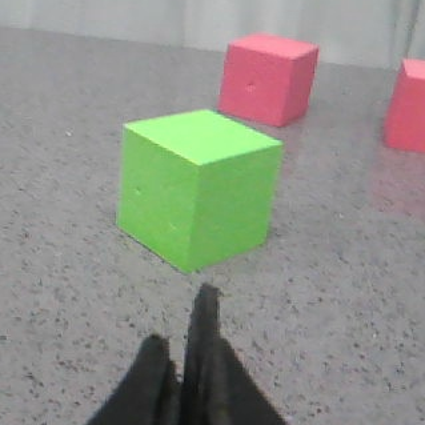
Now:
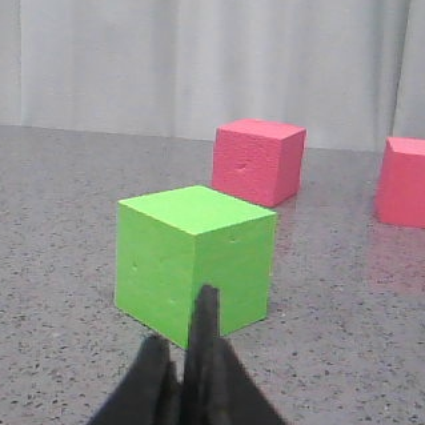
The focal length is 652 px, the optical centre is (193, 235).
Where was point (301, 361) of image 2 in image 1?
[296, 288]
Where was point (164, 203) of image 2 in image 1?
[170, 129]
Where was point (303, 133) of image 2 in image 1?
[315, 52]
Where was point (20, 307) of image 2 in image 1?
[24, 224]
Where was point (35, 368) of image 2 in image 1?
[38, 286]
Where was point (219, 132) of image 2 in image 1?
[229, 48]
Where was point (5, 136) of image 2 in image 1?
[10, 40]
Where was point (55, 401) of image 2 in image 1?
[57, 319]
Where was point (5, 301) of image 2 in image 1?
[10, 218]
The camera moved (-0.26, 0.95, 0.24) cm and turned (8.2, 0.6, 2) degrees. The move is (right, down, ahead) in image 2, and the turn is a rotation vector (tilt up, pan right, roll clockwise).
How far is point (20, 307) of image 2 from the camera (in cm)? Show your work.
In image 1: (24, 224)
Lens distortion: small
Without the rotation = (24, 224) rotated by (-8.2, -0.6, -2) degrees = (17, 324)
Disparity in y = 324 - 307 = 17 px
Pixels from centre = 324 - 235 = 89 px
Depth = (focal length * move down - pixels from centre * move ahead) / disparity = (652 * 0.95 - 89 * 0.24) / 17 = (619.4 - 21.36) / 17 = 598.04 / 17 = 35.2 cm
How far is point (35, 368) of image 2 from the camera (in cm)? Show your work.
In image 1: (38, 286)
Lens distortion: small
Without the rotation = (38, 286) rotated by (-8.2, -0.6, -2) degrees = (31, 388)
Disparity in y = 388 - 368 = 20 px
Pixels from centre = 388 - 235 = 153 px
Depth = (focal length * move down - pixels from centre * move ahead) / disparity = (652 * 0.95 - 153 * 0.24) / 20 = (619.4 - 36.72) / 20 = 582.68 / 20 = 29.1 cm
